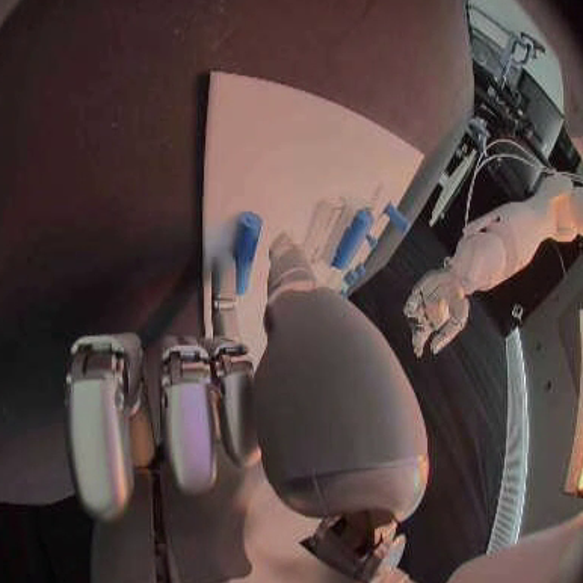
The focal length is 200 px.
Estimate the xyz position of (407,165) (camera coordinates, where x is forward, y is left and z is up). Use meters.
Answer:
(0.269, -0.180, 0.156)

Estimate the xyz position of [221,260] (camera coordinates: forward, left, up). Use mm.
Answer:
(132, 47, 17)

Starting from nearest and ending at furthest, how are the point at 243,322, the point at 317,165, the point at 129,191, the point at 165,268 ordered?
the point at 129,191, the point at 165,268, the point at 317,165, the point at 243,322

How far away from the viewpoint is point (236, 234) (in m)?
0.13

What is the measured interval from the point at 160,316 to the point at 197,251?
4.6 centimetres

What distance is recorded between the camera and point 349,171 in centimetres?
17.8

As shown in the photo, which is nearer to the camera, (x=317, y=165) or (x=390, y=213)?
(x=317, y=165)

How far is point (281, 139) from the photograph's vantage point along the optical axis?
0.11 meters

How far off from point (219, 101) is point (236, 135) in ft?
0.06

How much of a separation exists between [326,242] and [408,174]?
221mm

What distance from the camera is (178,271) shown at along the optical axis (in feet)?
0.37

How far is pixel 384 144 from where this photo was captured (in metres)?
0.19

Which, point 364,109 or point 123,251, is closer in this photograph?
point 123,251

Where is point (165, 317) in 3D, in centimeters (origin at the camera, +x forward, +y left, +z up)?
(12.5, 8.9, -1.4)

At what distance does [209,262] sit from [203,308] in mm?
41

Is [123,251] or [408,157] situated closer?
[123,251]

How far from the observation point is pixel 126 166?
59mm

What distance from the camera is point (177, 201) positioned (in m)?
0.09

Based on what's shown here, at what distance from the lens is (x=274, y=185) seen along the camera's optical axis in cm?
12.7

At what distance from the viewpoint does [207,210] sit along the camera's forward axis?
102mm

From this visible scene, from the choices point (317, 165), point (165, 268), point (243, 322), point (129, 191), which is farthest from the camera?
point (243, 322)

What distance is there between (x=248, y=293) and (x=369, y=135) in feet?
0.54

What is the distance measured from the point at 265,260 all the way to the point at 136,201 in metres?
0.11
